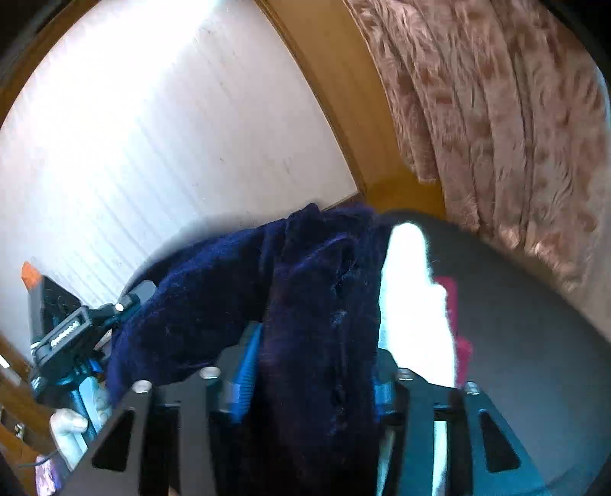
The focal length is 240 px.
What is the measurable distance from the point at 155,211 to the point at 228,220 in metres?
0.430

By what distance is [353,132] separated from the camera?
1.069m

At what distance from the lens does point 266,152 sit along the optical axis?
110.0cm

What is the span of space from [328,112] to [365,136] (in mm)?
260

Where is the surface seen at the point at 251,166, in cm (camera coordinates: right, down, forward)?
(-28.5, -51.6, 112.0)

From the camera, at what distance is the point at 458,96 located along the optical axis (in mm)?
266

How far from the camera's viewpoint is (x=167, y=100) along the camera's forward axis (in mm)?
767

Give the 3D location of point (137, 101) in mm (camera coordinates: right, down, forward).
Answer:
(-824, -804, 703)

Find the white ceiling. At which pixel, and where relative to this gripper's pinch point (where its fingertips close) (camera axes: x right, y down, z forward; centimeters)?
(172, 134), offset (-65.5, -68.2, 74.9)

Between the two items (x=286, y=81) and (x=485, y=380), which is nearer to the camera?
(x=485, y=380)

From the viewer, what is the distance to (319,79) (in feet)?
3.024

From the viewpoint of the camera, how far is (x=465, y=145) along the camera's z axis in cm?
33.0

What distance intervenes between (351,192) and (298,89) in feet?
2.316

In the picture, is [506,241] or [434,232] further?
[434,232]

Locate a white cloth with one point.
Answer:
(412,305)

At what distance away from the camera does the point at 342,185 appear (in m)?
1.344

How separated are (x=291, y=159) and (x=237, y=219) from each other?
17.72 inches

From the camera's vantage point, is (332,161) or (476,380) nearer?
(476,380)

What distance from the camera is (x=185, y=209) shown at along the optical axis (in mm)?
1126
